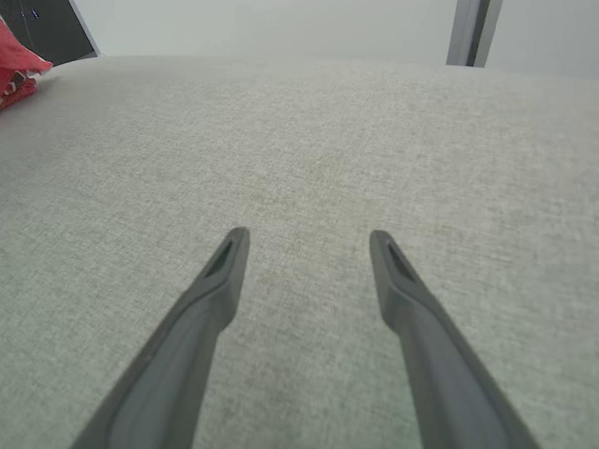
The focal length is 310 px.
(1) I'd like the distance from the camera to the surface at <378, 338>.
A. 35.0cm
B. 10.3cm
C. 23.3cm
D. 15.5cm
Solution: B. 10.3cm
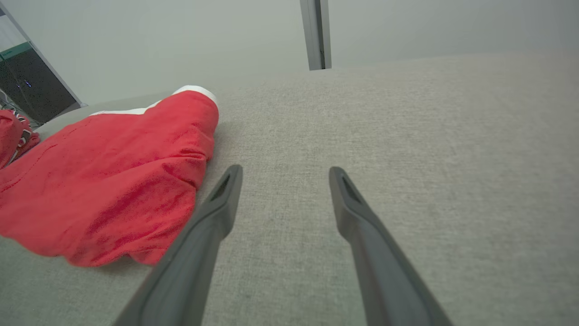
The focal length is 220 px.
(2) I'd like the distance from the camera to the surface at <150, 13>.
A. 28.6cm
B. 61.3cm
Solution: B. 61.3cm
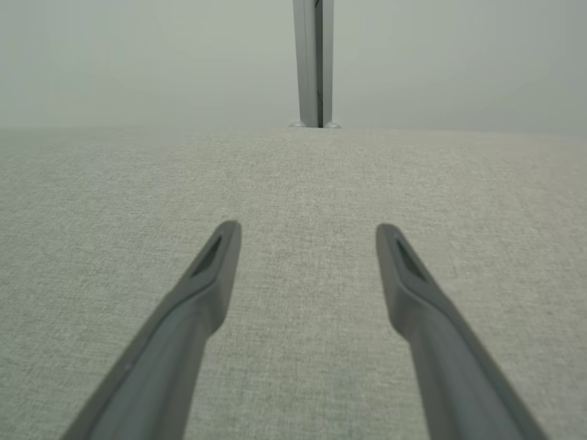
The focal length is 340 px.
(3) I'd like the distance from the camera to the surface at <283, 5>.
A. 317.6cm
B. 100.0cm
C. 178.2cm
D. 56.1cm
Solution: D. 56.1cm
